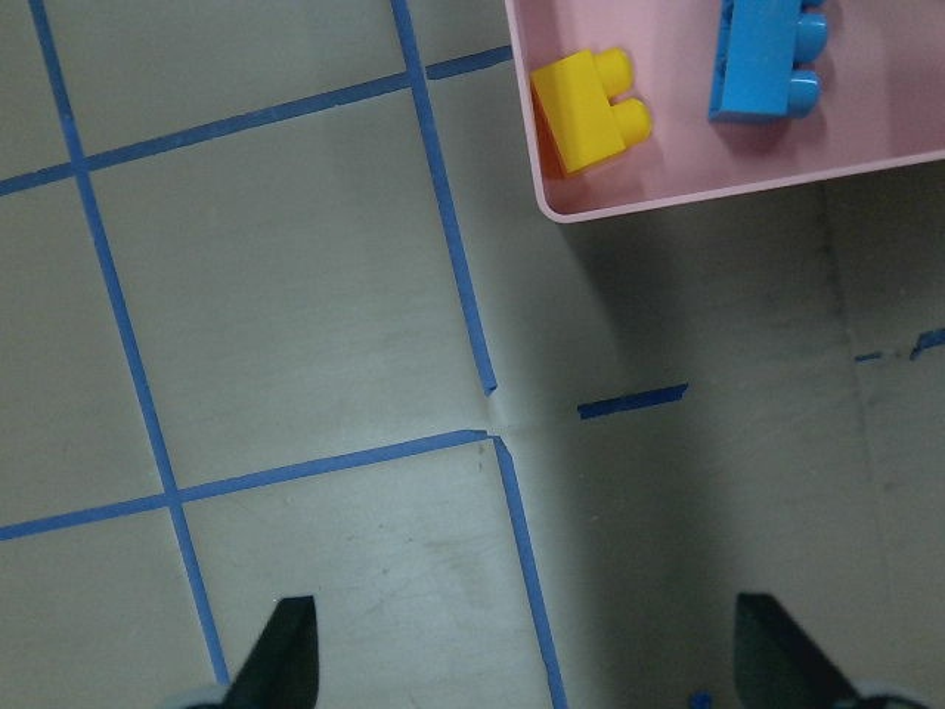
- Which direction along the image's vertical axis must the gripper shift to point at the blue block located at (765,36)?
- Up.
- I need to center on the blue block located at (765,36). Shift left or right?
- Right.
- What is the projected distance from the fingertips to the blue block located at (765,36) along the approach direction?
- 25.8cm.
